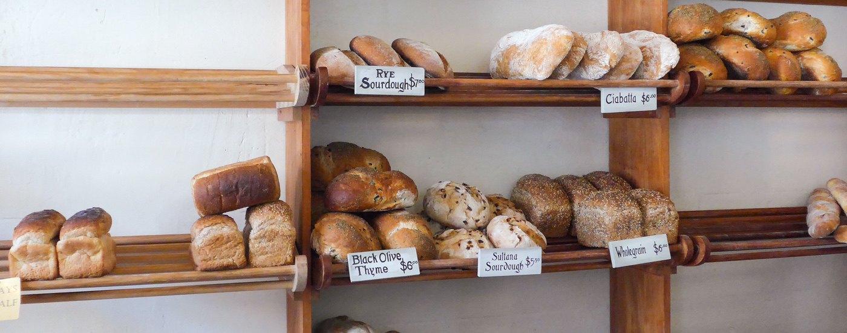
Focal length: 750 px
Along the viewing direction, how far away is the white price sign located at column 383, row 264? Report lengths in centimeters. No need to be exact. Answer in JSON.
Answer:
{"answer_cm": 153}
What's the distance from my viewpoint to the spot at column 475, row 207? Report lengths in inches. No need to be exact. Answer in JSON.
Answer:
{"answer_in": 69}
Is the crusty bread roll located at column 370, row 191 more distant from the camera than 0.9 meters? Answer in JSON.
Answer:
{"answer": true}
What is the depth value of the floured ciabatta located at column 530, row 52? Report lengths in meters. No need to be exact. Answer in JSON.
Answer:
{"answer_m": 1.70}
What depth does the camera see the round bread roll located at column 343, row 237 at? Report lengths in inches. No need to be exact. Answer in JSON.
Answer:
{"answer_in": 61}
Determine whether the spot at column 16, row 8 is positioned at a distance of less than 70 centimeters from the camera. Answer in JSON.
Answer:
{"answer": false}
